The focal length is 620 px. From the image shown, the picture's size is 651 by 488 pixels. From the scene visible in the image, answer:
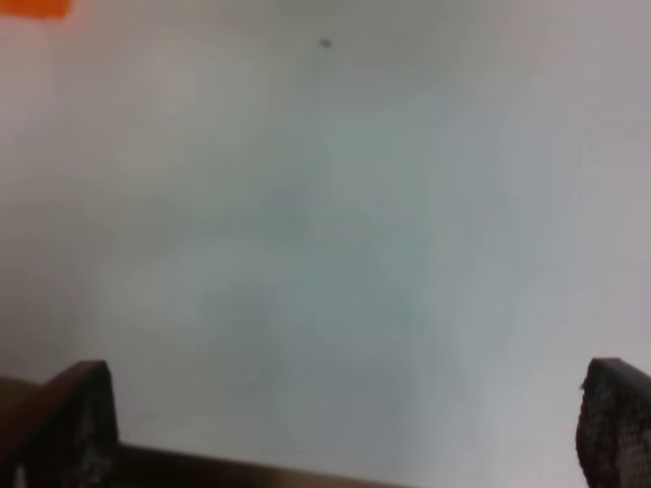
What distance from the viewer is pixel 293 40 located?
1.265 ft

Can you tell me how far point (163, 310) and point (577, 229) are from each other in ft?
0.801

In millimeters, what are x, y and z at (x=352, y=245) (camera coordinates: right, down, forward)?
(14, 0, 362)

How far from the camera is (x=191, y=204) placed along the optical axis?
1.204 ft

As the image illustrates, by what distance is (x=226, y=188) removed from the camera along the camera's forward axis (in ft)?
1.210

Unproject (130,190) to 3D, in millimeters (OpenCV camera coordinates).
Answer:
(-117, -32, 369)

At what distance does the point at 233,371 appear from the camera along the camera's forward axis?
13.69 inches

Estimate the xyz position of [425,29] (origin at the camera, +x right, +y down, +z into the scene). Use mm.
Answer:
(61, -133, 387)

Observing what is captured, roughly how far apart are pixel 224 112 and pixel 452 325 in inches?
7.31

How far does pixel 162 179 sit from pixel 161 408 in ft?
0.433

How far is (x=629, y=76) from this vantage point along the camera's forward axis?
0.381 metres

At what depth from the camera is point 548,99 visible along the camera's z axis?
14.91 inches

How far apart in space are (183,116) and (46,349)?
0.156m

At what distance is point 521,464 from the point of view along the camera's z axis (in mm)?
338

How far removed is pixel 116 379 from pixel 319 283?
12.5 cm

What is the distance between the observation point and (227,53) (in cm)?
38.4

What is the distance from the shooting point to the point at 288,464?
1.107 feet

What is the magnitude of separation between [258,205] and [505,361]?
0.547 ft
